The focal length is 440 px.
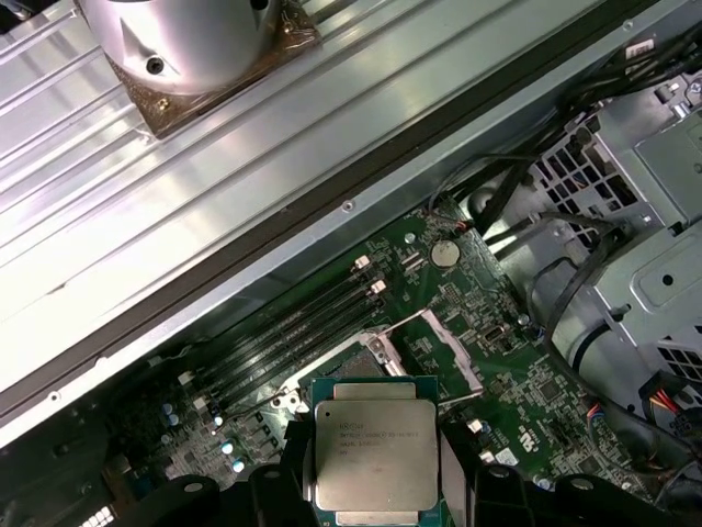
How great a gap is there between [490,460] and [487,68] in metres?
0.29

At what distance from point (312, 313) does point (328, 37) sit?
8.63 inches

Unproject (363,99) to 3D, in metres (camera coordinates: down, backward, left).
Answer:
(-0.134, -0.341, -0.010)

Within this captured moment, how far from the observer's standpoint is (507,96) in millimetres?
176

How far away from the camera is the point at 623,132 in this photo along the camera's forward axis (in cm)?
24.3

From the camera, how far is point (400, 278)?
31.9 cm

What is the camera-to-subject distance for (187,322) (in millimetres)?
170

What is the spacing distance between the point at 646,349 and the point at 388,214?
0.714 feet

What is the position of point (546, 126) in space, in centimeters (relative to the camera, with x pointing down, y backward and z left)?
(-9.6, -29.0, -13.2)

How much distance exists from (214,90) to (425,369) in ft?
0.88

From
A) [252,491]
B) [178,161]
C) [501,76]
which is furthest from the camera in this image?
[178,161]

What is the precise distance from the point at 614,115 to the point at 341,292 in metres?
0.20

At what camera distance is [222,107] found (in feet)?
1.13

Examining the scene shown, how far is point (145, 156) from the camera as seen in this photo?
34.4cm

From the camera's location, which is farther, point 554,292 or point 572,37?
point 554,292

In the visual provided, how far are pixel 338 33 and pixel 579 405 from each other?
33.7 cm

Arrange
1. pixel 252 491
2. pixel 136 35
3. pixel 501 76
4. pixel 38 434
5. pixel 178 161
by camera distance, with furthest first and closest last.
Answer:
pixel 178 161 > pixel 136 35 > pixel 38 434 > pixel 501 76 > pixel 252 491

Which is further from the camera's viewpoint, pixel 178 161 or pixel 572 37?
pixel 178 161

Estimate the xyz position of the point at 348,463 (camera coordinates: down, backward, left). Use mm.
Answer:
(67, -149, 1)

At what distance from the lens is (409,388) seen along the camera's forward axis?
160 mm

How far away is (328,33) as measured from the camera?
34.5cm

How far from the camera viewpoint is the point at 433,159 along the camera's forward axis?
17.5 centimetres

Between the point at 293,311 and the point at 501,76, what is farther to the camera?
the point at 293,311
